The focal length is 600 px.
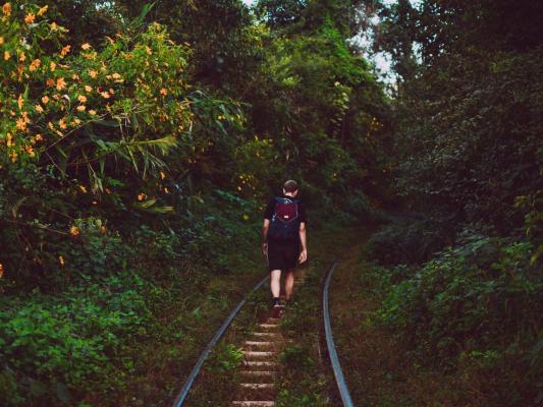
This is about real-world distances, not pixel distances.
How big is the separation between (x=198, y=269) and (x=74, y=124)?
496 cm

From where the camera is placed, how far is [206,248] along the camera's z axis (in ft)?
44.5

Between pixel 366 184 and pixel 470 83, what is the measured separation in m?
25.7

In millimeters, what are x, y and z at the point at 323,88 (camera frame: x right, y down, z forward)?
(2510, -5582, 28869)

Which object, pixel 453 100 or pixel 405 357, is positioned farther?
pixel 453 100

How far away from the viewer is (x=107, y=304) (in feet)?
26.4

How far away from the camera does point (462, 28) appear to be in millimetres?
11979

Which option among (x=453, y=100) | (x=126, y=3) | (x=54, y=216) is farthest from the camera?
(x=126, y=3)

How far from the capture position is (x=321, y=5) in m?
31.6

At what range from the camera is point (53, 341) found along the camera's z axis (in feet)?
20.0

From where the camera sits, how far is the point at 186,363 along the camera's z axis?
6.90 m

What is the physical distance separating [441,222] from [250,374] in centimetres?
821

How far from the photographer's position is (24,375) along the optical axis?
5258mm

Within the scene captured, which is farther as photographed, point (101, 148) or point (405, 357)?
point (101, 148)

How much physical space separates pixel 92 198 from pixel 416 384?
599cm

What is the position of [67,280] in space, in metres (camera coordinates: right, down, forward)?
(-2.75, 1.04, 8.13)

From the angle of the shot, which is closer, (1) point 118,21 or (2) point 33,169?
(2) point 33,169

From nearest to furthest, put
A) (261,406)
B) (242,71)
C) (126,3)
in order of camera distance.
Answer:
(261,406) < (126,3) < (242,71)

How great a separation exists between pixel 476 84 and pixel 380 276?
4.70 m

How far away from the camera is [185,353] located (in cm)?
724

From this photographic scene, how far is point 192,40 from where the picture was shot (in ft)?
48.2

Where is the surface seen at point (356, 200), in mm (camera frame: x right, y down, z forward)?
(4533, -136, 32024)

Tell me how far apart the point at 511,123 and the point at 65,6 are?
8294 millimetres
